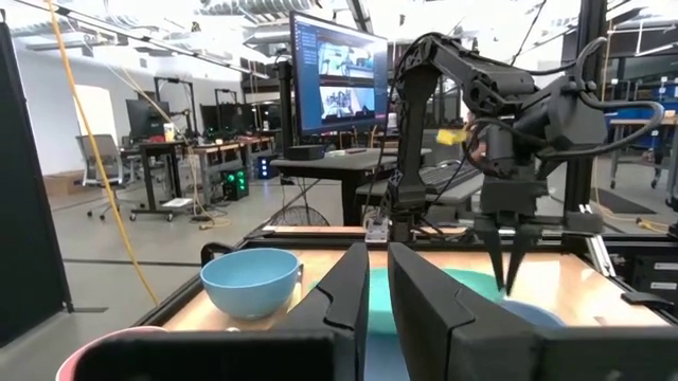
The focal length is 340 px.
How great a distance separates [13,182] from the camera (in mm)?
2163

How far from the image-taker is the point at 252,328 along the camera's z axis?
1.674 feet

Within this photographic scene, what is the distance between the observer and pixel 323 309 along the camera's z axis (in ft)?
0.214

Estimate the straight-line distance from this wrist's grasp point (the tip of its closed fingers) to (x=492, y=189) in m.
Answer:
0.325

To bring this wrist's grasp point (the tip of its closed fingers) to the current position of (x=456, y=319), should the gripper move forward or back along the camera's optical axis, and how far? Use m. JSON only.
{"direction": "back", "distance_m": 0.049}

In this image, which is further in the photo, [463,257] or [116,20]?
[116,20]

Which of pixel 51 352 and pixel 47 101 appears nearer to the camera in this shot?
pixel 51 352

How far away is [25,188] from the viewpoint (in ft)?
7.330

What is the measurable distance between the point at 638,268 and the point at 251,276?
0.777 m

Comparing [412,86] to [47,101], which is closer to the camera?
[412,86]

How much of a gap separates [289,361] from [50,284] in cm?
317.0

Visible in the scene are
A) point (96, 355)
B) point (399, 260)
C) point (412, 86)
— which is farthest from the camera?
point (412, 86)

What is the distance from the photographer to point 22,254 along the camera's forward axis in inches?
87.26

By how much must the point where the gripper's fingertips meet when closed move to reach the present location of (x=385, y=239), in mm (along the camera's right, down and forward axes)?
(91, 87, 694)

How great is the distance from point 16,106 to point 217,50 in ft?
12.333

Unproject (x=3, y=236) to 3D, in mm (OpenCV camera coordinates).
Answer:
(-2094, 262, 2106)

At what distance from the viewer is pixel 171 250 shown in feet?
10.959

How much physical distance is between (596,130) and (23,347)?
2.917 meters

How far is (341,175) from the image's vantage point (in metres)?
1.257

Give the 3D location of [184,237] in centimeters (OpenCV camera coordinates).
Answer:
(-168.8, 46.7, 367.8)

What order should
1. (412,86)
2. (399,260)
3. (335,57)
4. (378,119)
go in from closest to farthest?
(399,260)
(412,86)
(335,57)
(378,119)

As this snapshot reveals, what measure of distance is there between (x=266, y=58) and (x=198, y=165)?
2.198 metres

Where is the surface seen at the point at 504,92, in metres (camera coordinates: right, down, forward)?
(0.198, -0.123, 0.414)

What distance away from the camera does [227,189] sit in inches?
198.60

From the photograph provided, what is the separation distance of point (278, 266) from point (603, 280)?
0.579m

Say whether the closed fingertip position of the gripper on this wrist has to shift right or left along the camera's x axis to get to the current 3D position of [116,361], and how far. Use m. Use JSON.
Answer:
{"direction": "left", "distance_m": 0.034}

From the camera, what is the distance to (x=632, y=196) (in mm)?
3890
